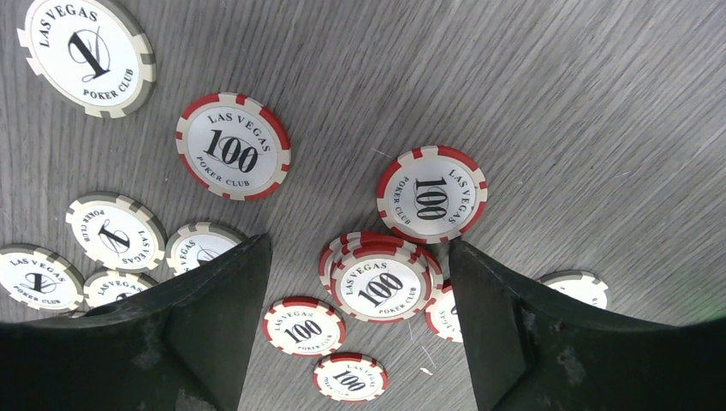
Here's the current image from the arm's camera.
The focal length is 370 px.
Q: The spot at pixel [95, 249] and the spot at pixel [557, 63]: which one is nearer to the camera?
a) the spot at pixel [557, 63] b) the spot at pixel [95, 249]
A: a
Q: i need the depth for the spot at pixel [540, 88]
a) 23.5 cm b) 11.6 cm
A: b
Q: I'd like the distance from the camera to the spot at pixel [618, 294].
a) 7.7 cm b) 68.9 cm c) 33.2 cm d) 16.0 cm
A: d
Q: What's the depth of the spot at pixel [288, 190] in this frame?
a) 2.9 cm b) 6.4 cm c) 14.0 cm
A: c
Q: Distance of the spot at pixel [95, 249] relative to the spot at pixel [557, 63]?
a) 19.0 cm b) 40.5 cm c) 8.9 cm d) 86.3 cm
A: a
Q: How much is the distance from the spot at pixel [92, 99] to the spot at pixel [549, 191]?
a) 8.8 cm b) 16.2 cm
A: b
